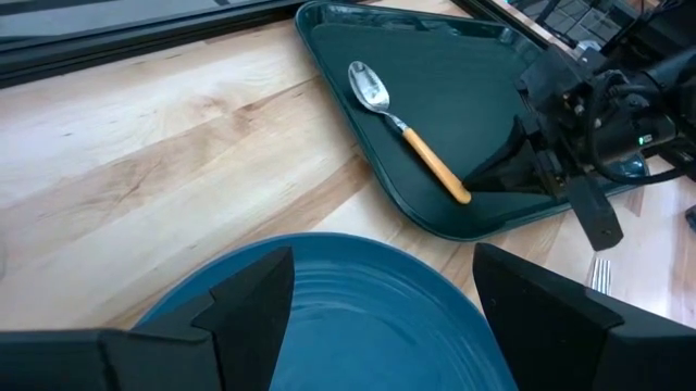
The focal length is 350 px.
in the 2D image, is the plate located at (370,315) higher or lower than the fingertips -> lower
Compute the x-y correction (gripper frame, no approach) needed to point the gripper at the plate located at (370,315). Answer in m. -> 0.003 right, then 0.109 down
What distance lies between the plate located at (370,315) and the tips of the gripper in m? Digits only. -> 0.157
